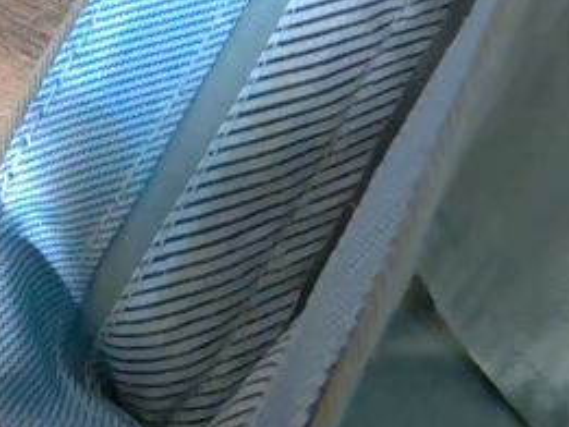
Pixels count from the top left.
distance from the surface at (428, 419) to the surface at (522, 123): 6.2 cm
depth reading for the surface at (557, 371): 15.2 cm
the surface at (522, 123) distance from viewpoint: 13.8 cm
